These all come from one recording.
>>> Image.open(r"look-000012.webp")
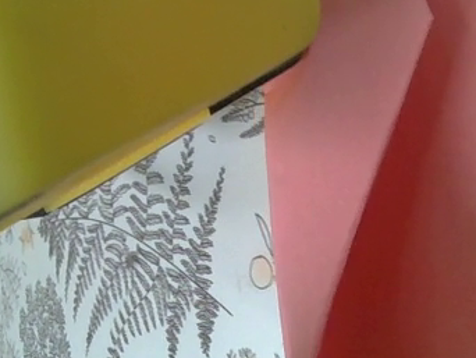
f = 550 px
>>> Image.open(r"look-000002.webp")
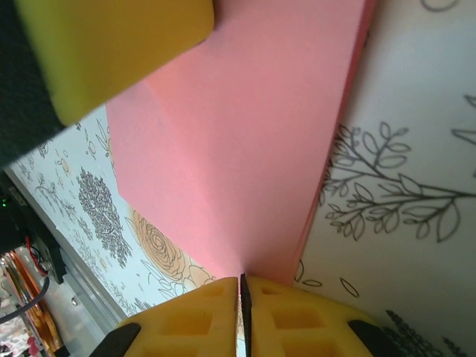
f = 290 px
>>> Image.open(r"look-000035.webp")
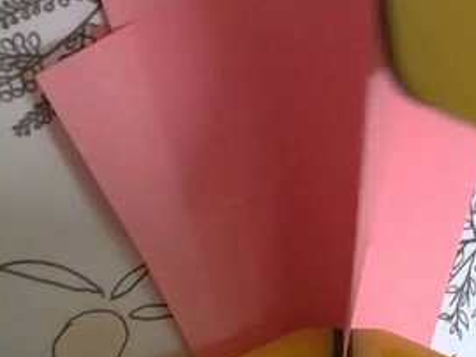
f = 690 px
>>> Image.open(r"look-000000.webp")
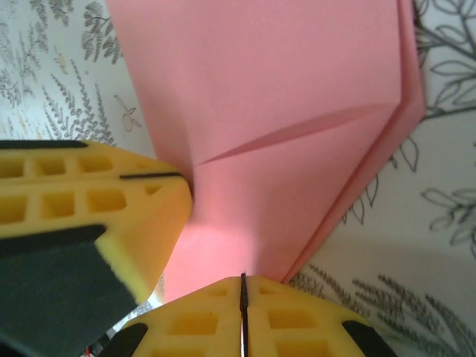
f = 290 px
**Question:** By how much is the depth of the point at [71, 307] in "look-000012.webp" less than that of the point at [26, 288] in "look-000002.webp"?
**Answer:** 38.6 cm

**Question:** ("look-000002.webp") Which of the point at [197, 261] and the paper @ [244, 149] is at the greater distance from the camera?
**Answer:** the point at [197, 261]

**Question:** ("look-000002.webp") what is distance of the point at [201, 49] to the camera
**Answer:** ~6.9 cm

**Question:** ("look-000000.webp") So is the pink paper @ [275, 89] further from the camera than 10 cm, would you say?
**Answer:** no

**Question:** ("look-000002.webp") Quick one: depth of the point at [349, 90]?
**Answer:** ~5.1 cm

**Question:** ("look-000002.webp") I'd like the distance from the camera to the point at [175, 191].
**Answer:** ~10.1 cm

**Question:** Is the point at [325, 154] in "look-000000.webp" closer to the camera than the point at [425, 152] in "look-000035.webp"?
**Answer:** yes

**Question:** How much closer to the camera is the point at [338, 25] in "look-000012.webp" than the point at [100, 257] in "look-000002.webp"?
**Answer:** 10.0 cm

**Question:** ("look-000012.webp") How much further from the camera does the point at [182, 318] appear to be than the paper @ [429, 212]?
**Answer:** ~6.8 cm

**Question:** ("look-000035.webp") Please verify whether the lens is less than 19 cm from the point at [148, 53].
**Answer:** yes

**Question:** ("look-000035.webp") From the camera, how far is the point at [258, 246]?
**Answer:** ~9.0 cm

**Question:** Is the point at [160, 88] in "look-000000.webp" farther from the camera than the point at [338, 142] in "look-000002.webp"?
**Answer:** yes

